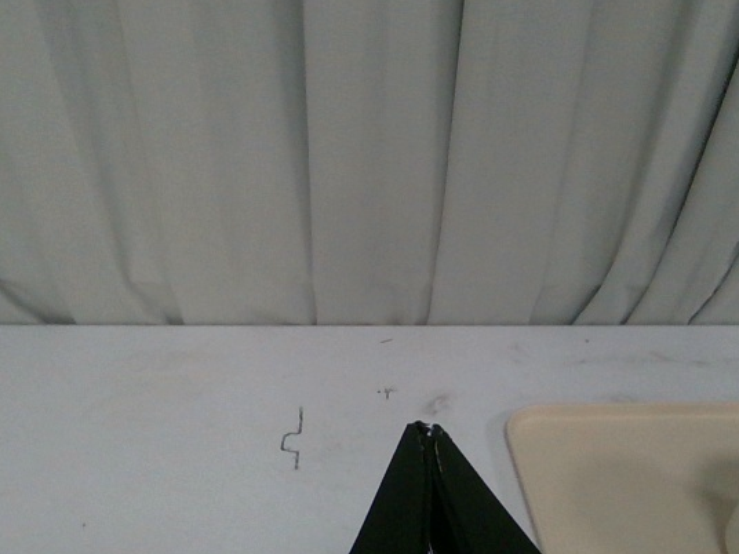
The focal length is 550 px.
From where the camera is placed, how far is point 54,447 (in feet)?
1.428

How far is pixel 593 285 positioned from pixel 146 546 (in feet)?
1.521

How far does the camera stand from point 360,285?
55.0cm

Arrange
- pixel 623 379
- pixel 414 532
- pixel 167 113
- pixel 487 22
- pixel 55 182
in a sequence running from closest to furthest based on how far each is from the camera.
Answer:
1. pixel 414 532
2. pixel 487 22
3. pixel 167 113
4. pixel 55 182
5. pixel 623 379

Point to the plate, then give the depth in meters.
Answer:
[612, 503], 0.386 meters

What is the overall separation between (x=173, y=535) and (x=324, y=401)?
6.66 inches

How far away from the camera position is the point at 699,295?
1.857 feet

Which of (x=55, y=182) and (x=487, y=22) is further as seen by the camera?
(x=55, y=182)

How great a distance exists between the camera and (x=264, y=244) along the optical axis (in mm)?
518

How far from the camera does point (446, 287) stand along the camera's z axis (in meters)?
0.550

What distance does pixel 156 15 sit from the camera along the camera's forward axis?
1.325 feet

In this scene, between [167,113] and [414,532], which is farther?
[167,113]

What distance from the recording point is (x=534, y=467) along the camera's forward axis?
0.417m

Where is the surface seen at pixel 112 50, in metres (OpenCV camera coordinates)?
(-0.200, -0.176, 0.430)

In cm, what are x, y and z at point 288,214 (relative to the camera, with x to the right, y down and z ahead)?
(-7.3, -5.6, 50.0)

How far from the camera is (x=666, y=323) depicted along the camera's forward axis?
59.7cm

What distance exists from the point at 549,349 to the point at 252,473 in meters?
0.321

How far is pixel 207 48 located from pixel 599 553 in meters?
0.450
